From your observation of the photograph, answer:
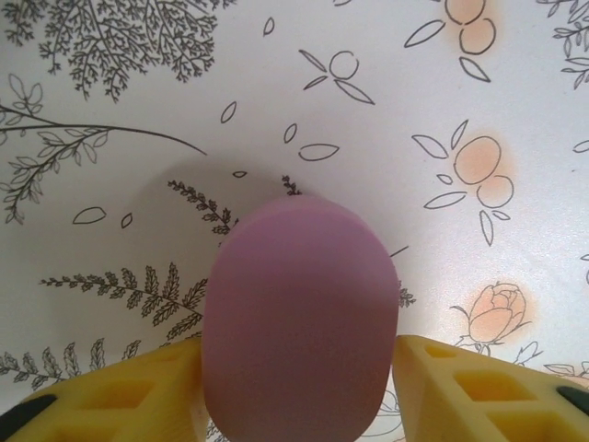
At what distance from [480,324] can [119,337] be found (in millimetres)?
102

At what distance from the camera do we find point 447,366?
0.228ft

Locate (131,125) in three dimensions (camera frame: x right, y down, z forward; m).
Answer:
(-0.040, -0.023, 0.086)

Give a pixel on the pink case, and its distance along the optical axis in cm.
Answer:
[299, 313], 7.0 cm

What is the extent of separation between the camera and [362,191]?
0.092m

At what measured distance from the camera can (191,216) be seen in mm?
92

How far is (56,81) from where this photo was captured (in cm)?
8.3

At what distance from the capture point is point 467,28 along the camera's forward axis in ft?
0.278

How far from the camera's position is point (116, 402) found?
0.066 m

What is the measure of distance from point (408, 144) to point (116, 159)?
72 mm

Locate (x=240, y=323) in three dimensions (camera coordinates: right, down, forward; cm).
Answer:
(-1.1, 2.0, 7.1)

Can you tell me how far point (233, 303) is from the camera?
7.0 centimetres

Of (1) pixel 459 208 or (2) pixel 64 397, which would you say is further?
(1) pixel 459 208

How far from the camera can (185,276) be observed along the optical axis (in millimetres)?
95

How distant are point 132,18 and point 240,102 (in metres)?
0.030

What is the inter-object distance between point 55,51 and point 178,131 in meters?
0.032

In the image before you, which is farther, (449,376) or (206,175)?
(206,175)
